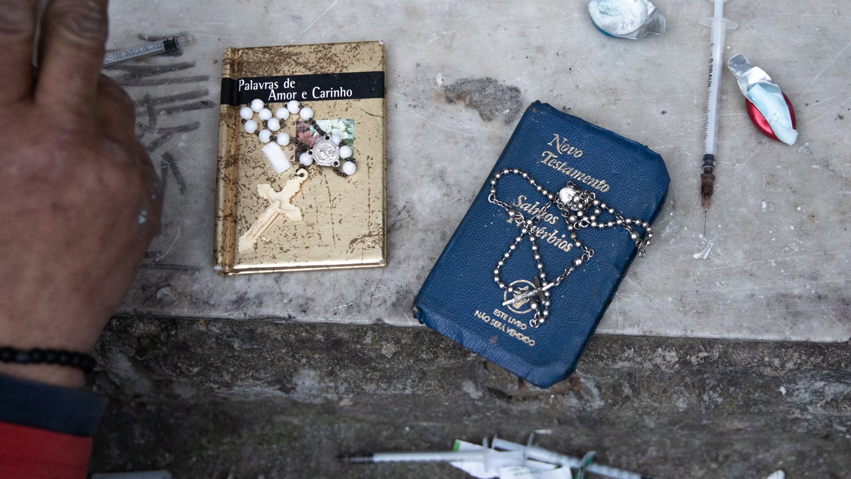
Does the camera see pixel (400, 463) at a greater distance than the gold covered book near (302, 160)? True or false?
true
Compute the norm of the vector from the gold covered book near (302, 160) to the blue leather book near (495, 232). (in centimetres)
Roughly 9.1 cm.
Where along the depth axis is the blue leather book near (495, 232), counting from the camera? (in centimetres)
Approximately 37.5 cm.
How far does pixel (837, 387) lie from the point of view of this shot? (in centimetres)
The camera is 40.0 cm from pixel (837, 387).
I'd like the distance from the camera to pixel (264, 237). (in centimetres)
Estimated at 39.2 cm.
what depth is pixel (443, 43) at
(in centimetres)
About 42.2 cm.
